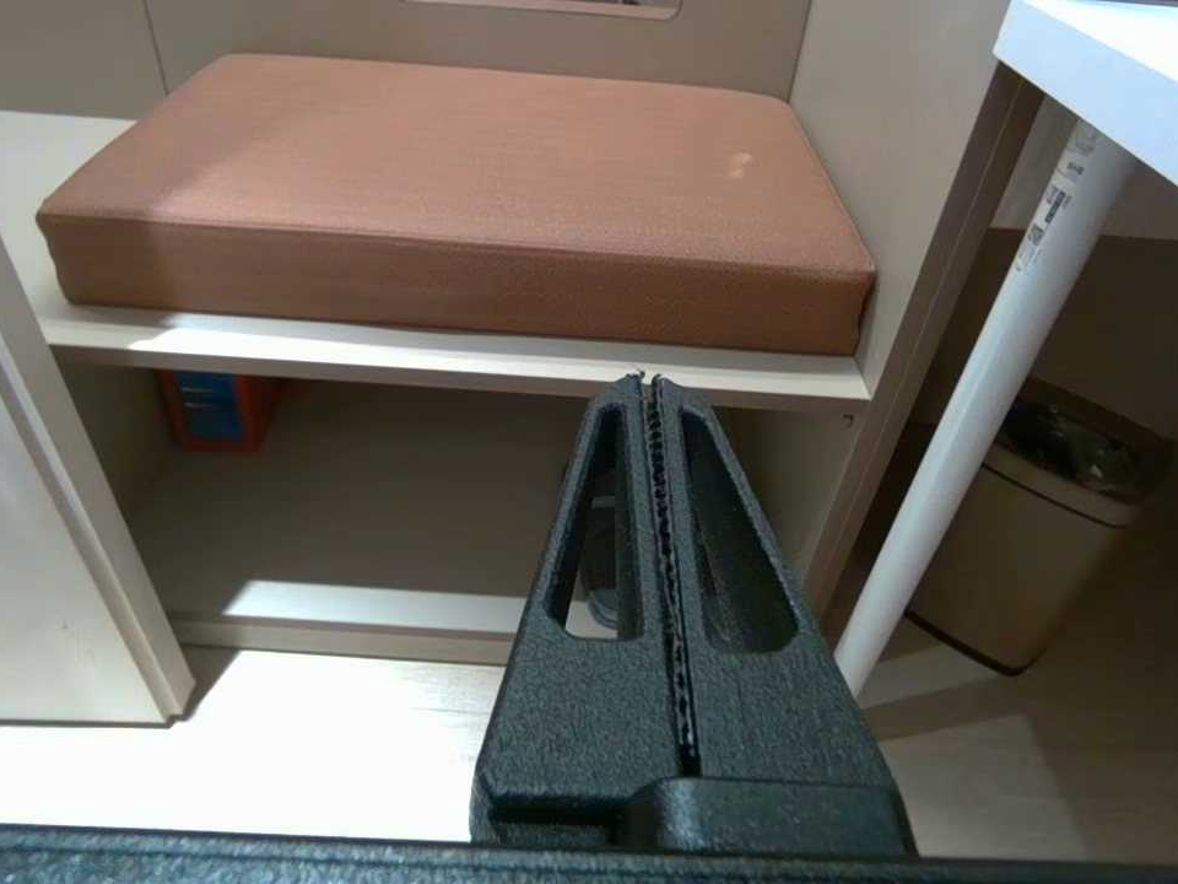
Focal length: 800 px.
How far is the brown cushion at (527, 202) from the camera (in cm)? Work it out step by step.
Physical size ≈ 66.0 cm
Opposite edges: (77, 172), (852, 225)
Apparent size = √((852 − 77)² + (225 − 172)²) = 777 px
Depth = focal length × physical size / apparent size = 800 × 66.0 / 777 = 68.0 cm
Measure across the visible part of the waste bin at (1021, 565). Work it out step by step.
Physical size ≈ 32.6 cm
Opposite edges: (974, 657), (1104, 409)
Apparent size = √((1104 − 974)² + (657 − 409)²) = 280 px
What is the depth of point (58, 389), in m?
0.602
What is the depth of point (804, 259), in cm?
63.9
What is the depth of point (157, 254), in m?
0.646
